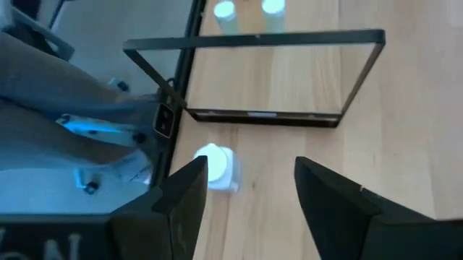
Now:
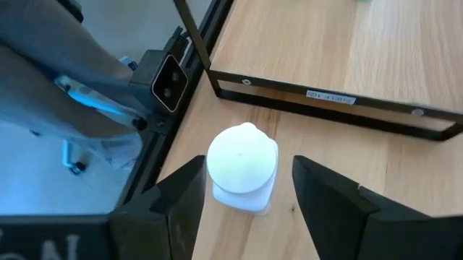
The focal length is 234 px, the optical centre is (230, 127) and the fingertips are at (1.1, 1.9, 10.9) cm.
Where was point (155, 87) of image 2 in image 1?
[155, 126]
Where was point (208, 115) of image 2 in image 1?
[192, 133]
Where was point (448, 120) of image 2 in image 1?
[332, 117]
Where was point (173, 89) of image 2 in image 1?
[166, 123]
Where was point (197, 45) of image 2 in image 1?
[173, 96]
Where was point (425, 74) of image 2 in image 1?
[313, 91]
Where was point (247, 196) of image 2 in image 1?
[218, 180]
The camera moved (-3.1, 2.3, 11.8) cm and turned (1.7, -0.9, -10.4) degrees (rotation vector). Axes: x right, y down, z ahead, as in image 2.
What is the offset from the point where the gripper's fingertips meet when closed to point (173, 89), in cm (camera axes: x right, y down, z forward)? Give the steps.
Same point in image 1: (166, 123)
Lens distortion: small
With the camera's turn undone = (166, 123) rotated by (-1.7, 0.9, 10.4) degrees = (171, 119)
Parallax in y = 119 - 89 = 30 px
Pixels from centre = 119 - 127 = -8 px
Depth = (focal length * move down - pixels from centre * move ahead) / parallax = (234 * 2.3 - (-8) * 11.8) / 30 = (538.2 - (-94.4)) / 30 = 632.6 / 30 = 21.1 cm
Right of the camera = (x - centre x) * depth / focal length = (173 - 230) * 21.1 / 234 = -5.1 cm
Down from the camera = (y - centre y) * depth / focal length = (89 - 127) * 21.1 / 234 = -3.4 cm
From the fingertips = (right, down, depth) - fingertips = (-5.1, -3.4, 21.1) - (1.1, 1.9, 10.9) = (-6.2, -5.3, 10.2) cm
Between the fingers? no
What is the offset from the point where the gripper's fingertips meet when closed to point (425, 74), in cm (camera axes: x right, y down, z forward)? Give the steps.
Same point in image 1: (313, 91)
Lens distortion: small
With the camera's turn undone = (313, 91) rotated by (-1.7, 0.9, 10.4) degrees = (321, 114)
Parallax in x = 321 - 425 = -104 px
Pixels from centre = 321 - 230 = 91 px
Depth = (focal length * move right - pixels from centre * move ahead) / parallax = (234 * (-3.1) - 91 * 11.8) / (-104) = (-725.4 - 1073.8) / (-104) = -1799.2 / (-104) = 17.3 cm
Right of the camera: about 14.6 cm
Down from the camera: about -4.0 cm
From the fingertips = (right, down, depth) - fingertips = (14.6, -4.0, 17.3) - (1.1, 1.9, 10.9) = (13.5, -5.9, 6.4) cm
Between the fingers? no
